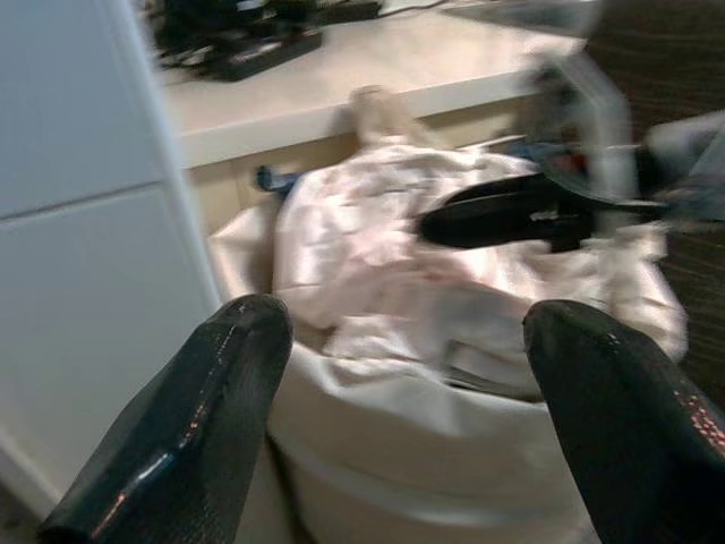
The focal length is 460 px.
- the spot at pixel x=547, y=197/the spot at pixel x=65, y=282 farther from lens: The spot at pixel x=547, y=197.
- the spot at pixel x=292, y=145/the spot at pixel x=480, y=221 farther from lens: The spot at pixel x=292, y=145.
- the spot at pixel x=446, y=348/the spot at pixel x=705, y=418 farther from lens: The spot at pixel x=446, y=348.
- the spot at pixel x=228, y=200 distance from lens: 0.479m.
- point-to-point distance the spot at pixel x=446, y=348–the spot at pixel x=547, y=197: 0.110m.
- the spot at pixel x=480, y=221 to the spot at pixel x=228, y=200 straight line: 0.303m.
